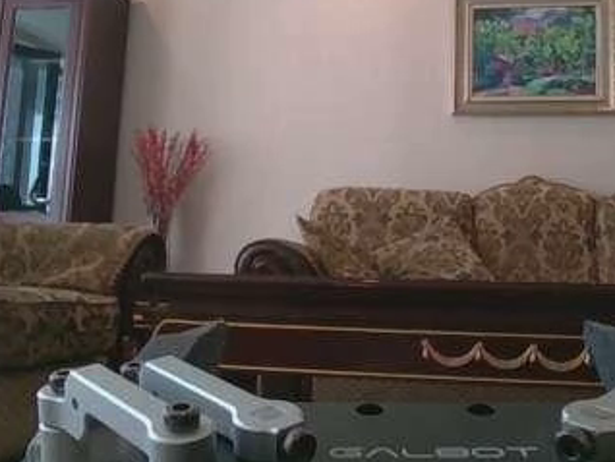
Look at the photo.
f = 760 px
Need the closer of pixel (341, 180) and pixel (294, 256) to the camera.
pixel (294, 256)
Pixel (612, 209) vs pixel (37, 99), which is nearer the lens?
pixel (612, 209)
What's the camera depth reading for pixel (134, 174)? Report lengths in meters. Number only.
4.08
